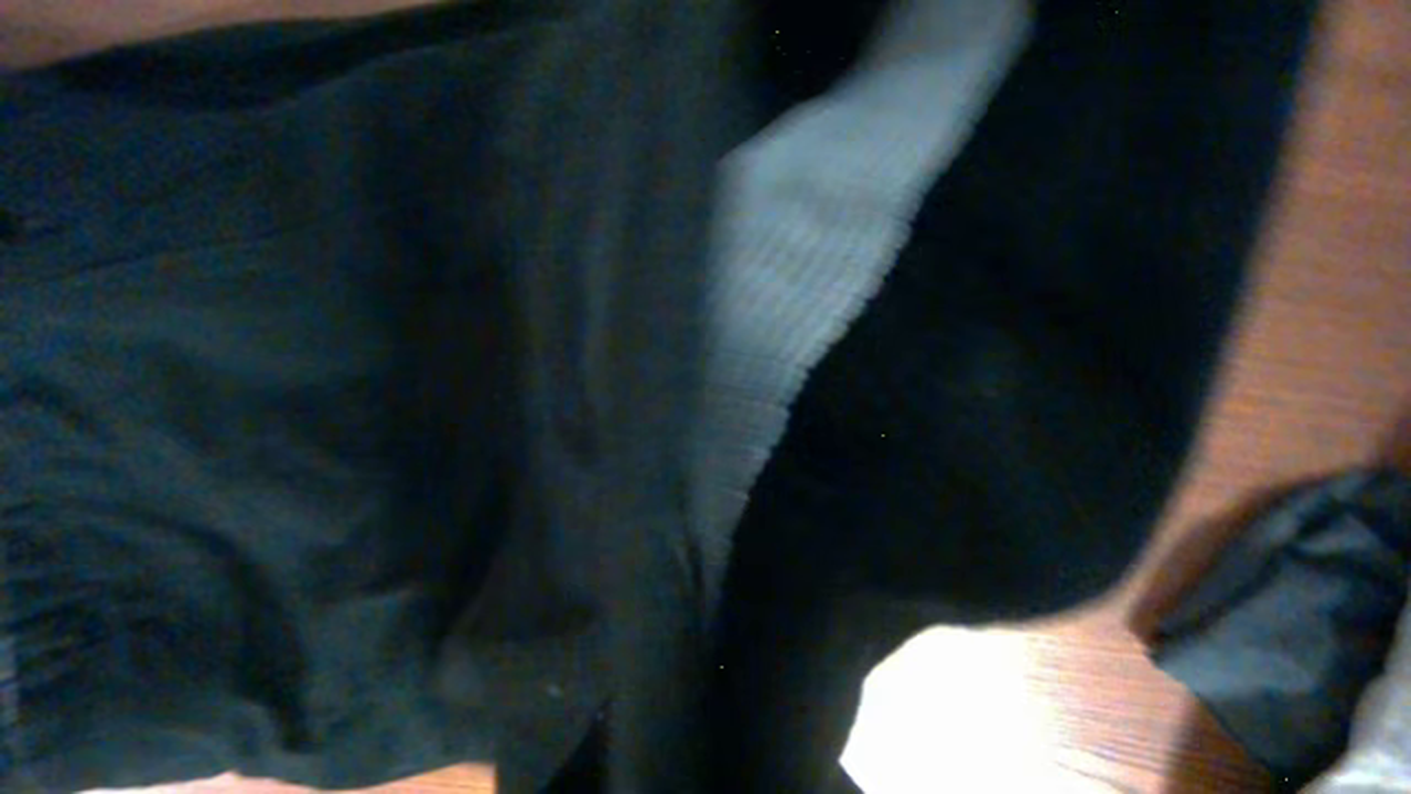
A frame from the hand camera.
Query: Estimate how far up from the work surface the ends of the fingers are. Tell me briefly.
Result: The fingertips are 0.192m off the work surface.
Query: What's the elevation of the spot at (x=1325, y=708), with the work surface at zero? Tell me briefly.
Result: Relative to the work surface, the height of the spot at (x=1325, y=708) is 0.030m.
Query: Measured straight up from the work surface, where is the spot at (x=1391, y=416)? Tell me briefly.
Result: Measured up from the work surface, the spot at (x=1391, y=416) is at 0.000m.
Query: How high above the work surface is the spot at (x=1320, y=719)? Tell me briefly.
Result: Measured up from the work surface, the spot at (x=1320, y=719) is at 0.028m.
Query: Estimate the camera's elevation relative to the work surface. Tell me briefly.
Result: The camera is 0.282m above the work surface.
